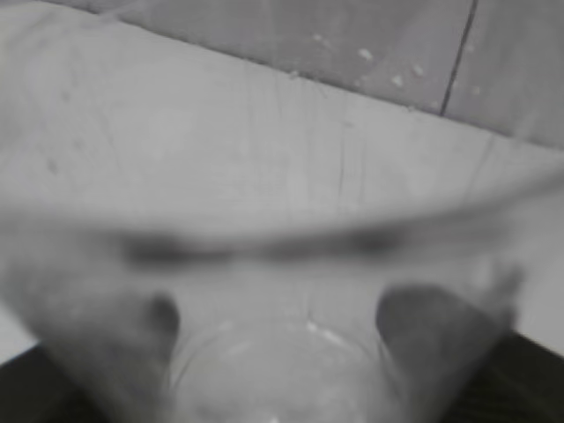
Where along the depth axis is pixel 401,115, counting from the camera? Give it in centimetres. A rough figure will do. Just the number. 32
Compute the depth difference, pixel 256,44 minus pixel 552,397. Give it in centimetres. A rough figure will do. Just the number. 31
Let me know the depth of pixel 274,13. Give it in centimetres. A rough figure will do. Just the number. 35
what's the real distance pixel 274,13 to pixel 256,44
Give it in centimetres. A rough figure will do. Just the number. 3
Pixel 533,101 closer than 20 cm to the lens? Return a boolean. False
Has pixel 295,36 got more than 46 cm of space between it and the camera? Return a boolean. False
